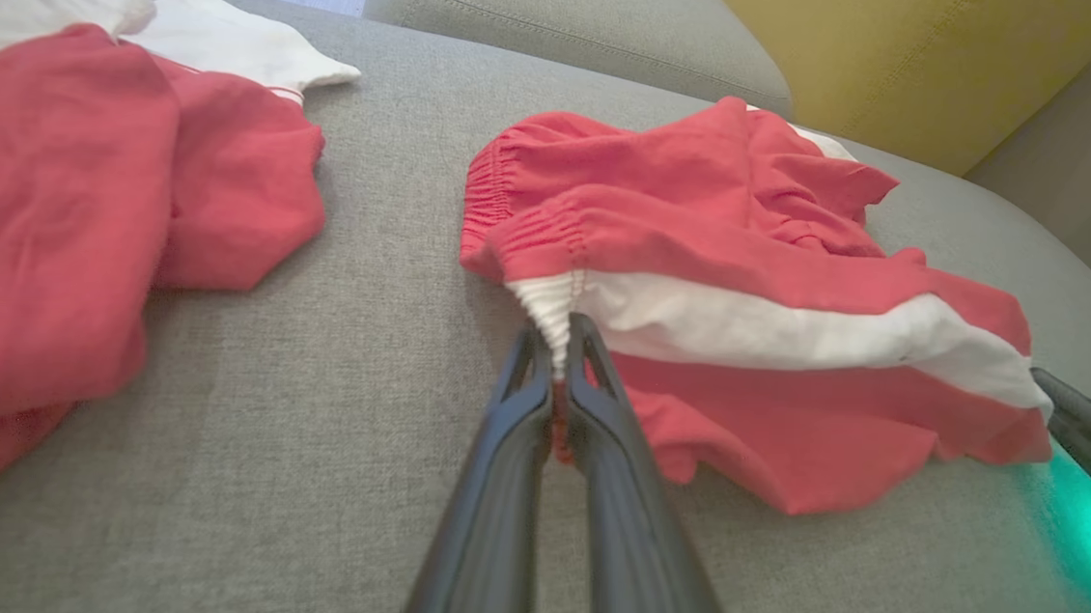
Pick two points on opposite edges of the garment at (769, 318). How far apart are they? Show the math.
Actual span: about 20.0 cm
Edge pixels: (563, 113), (919, 466)
Apparent span = sqrt((919 - 563)^2 + (466 - 113)^2) = 501 px
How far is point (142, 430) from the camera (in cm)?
12.0
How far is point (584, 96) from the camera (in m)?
0.320
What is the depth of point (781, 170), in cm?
25.0
